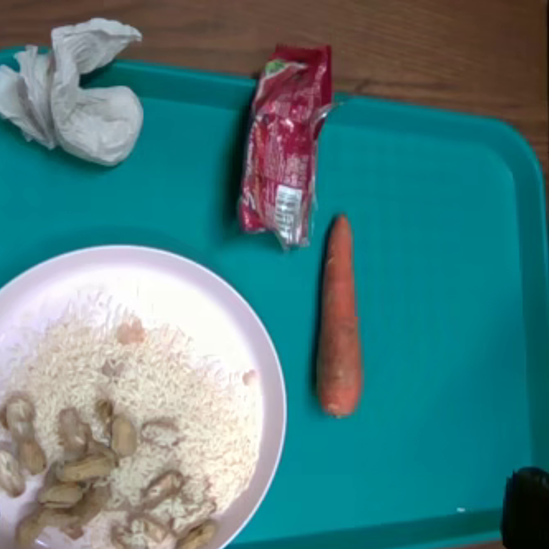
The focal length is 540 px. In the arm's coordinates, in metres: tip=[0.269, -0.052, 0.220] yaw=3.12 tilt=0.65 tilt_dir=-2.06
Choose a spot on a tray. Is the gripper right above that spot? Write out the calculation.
Tray: at (393, 472)
Where the gripper would land: (119, 400)
Gap right in the image ≈ 0.185 m
Gap up in the image ≈ -0.051 m
Image right, in the arm's axes = (cos(yaw), sin(yaw)) = (cos(3.12), sin(3.12)) = (-1.000, 0.022)
Image up, in the arm's axes = (-sin(yaw), cos(yaw)) = (-0.022, -1.000)
Move = gap right × image right + gap up × image up = 0.185 × (-1.000, 0.022) + (-0.051) × (-0.022, -1.000) = (-0.184, 0.055) m
Target = tip + move = (0.269, -0.052) + (-0.184, 0.055) = (0.085, 0.003) m
Distance to move = √((-0.184)² + 0.055²) = 0.192 m
Lined up (within 0.02 m)? 0.192 ≥ 0.02, so no
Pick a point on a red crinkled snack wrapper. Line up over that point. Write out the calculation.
Red crinkled snack wrapper: at (294, 88)
Where the gripper would land: (119, 400)
Gap right in the image ≈ 0.098 m
Gap up in the image ≈ 0.194 m
Image right, in the arm's axes = (cos(yaw), sin(yaw)) = (cos(3.12), sin(3.12)) = (-1.000, 0.022)
Image up, in the arm's axes = (-sin(yaw), cos(yaw)) = (-0.022, -1.000)
Move = gap right × image right + gap up × image up = 0.098 × (-1.000, 0.022) + 0.194 × (-0.022, -1.000) = (-0.102, -0.192) m
Target = tip + move = (0.269, -0.052) + (-0.102, -0.192) = (0.167, -0.244) m
Distance to move = √((-0.102)² + (-0.192)²) = 0.217 m
Lined up before moving (within 0.02 m)? 0.217 ≥ 0.02, so no
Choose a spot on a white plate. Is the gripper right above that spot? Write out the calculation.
White plate: at (152, 281)
Where the gripper would land: (119, 400)
Gap right in the image ≈ 0.016 m
Gap up in the image ≈ 0.068 m
Image right, in the arm's axes = (cos(yaw), sin(yaw)) = (cos(3.12), sin(3.12)) = (-1.000, 0.022)
Image up, in the arm's axes = (-sin(yaw), cos(yaw)) = (-0.022, -1.000)
Move = gap right × image right + gap up × image up = 0.016 × (-1.000, 0.022) + 0.068 × (-0.022, -1.000) = (-0.017, -0.068) m
Target = tip + move = (0.269, -0.052) + (-0.017, -0.068) = (0.252, -0.120) m
Distance to move = √((-0.017)² + (-0.068)²) = 0.070 m
Lined up (within 0.02 m)? 0.070 ≥ 0.02, so no
